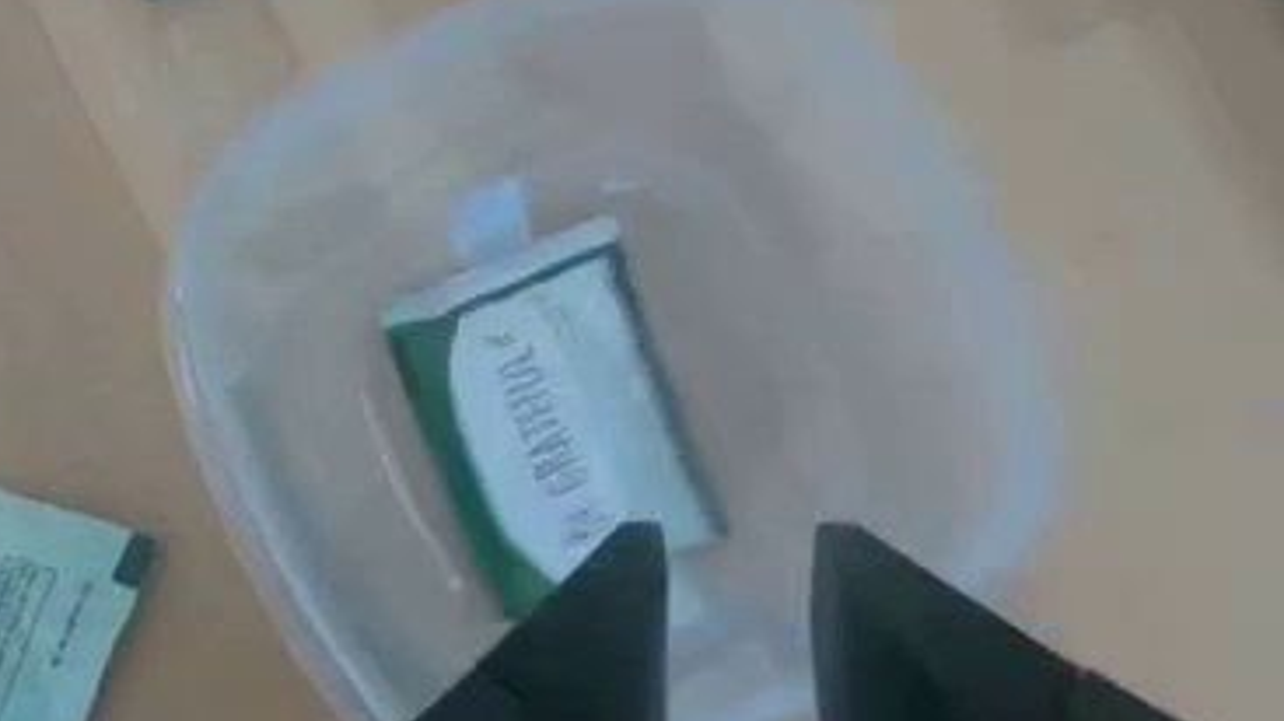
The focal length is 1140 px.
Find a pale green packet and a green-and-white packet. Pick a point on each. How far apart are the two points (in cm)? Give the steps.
Pale green packet: at (533, 379), depth ≈ 16.6 cm
Green-and-white packet: at (22, 572), depth ≈ 15.9 cm
Difference in the image plane ≈ 7.7 cm
Depth difference = 16.6 − 15.9 = 0.7 cm
Total distance = √(difference in the image plane² + depth difference²) = √(7.7² + 0.7²) = 7.7 cm
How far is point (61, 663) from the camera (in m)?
0.159
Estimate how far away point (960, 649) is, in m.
0.077
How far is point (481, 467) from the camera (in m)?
0.165
